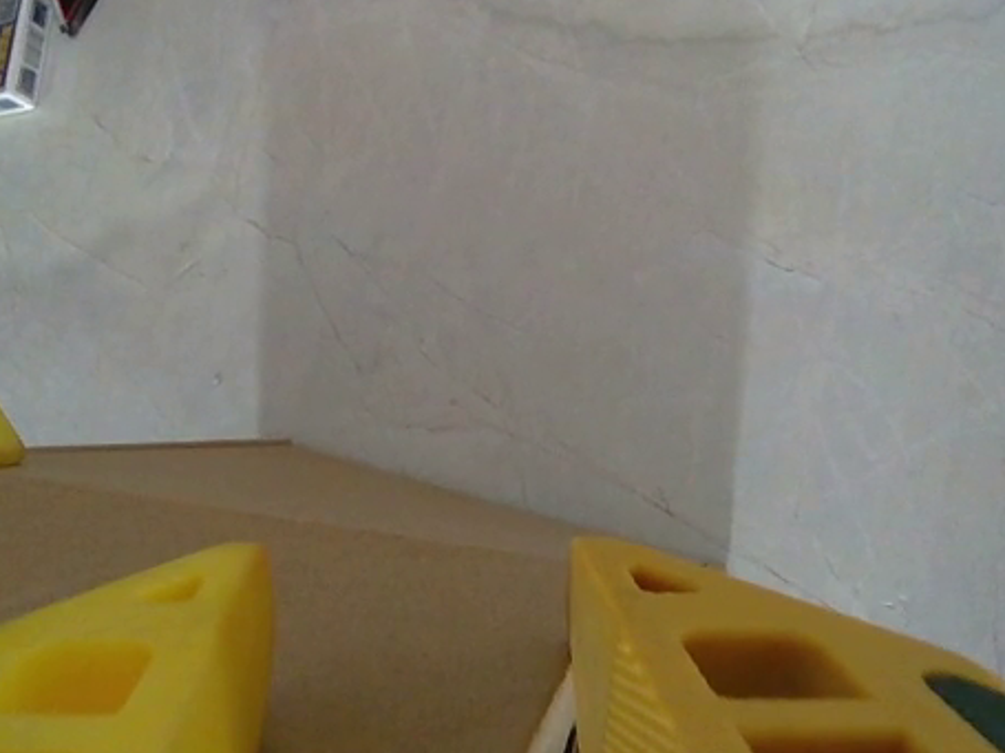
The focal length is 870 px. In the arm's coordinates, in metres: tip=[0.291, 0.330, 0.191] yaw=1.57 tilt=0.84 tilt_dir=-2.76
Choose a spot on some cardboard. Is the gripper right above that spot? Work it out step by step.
Cardboard: pixel (420, 595)
Spot straight below the gripper: (495, 581)
Offset right in the image ≈ -0.010 m
Offset up in the image ≈ -0.002 m
Image right, in the arm's axes = (cos(yaw), sin(yaw)) = (cos(1.57), sin(1.57)) = (0.001, 1.000)
Image up, in the arm's axes = (-sin(yaw), cos(yaw)) = (-1.000, 0.001)
Move = offset right × image right + offset up × image up = -0.010 × (0.001, 1.000) + (-0.002) × (-1.000, 0.001) = (0.002, -0.010) m
Goal = tip + move = (0.291, 0.330) + (0.002, -0.010) = (0.293, 0.320) m
Distance to move = √(0.002² + (-0.010)²) = 0.010 m
Lined up (within 0.02 m)? 0.010 < 0.02, so yes
